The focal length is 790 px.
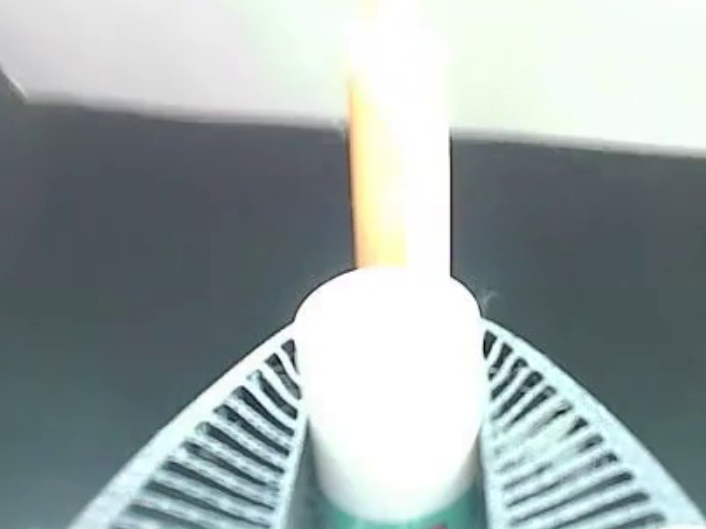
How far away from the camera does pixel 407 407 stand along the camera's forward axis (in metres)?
0.098

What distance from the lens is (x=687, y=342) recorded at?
422 millimetres

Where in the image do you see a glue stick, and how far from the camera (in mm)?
(395,396), 98 mm

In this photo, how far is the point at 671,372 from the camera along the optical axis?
413 millimetres

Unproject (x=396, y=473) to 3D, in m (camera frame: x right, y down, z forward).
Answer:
(0.006, 0.026, 0.101)

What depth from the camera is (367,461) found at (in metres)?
0.101

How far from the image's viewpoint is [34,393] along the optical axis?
0.515 meters

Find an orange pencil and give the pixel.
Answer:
(379, 170)

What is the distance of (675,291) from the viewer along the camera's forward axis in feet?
1.460

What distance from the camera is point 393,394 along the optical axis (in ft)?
0.322

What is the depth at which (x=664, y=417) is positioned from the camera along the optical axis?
0.397m
